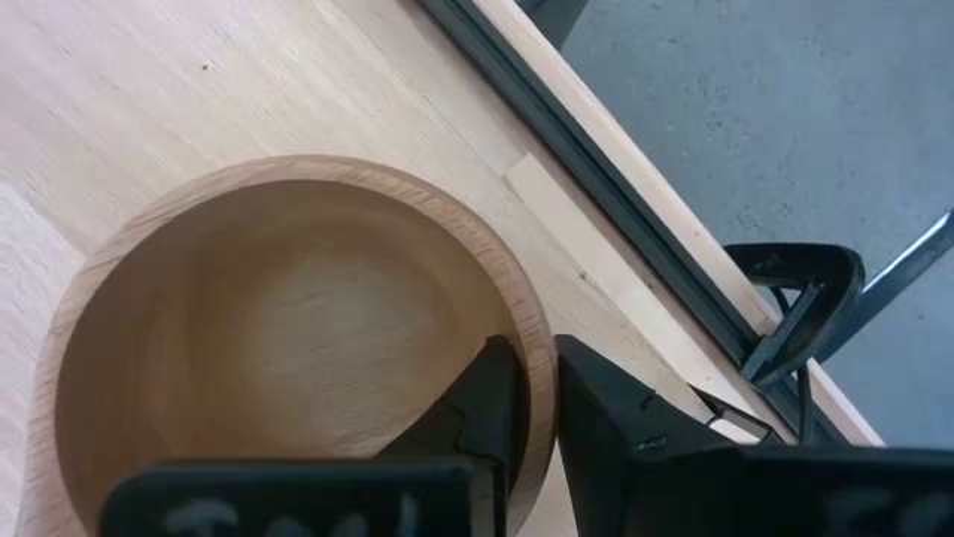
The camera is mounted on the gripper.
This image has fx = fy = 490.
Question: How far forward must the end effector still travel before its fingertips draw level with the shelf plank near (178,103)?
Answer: That'd be 54 millimeters.

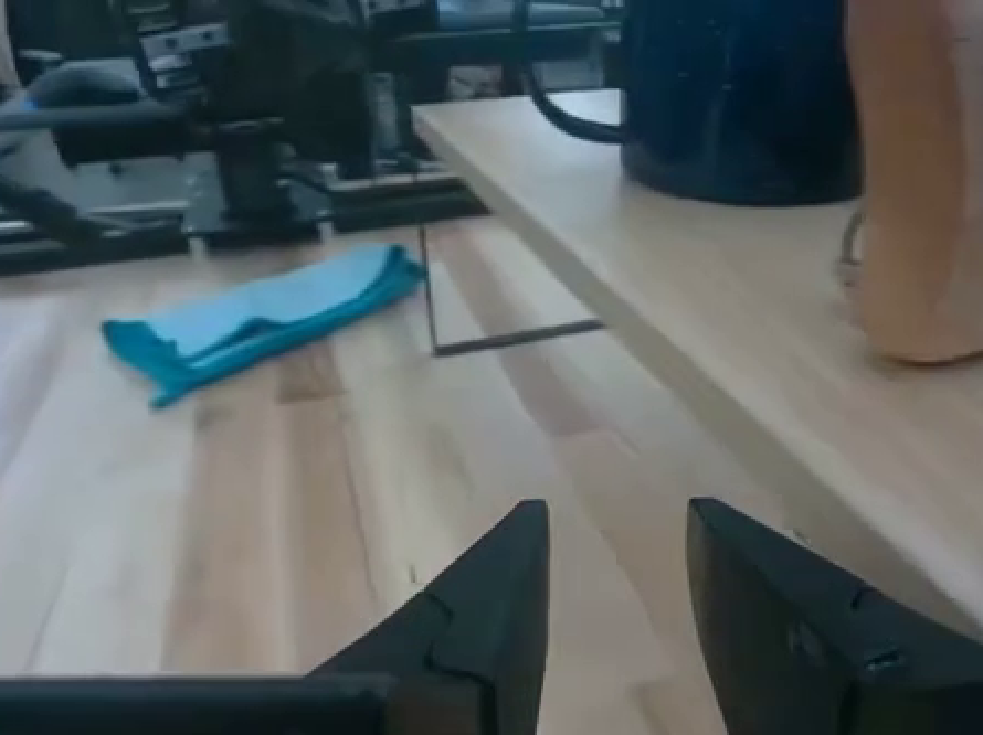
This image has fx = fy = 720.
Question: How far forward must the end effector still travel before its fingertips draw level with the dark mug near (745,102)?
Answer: That'd be 132 millimeters.

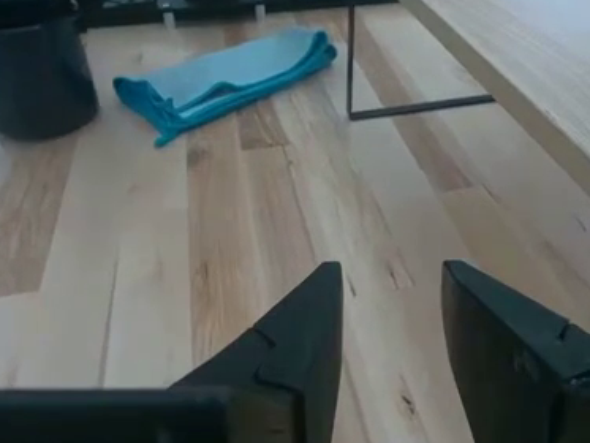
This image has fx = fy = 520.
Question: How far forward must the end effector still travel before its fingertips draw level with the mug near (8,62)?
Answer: That'd be 291 millimeters.

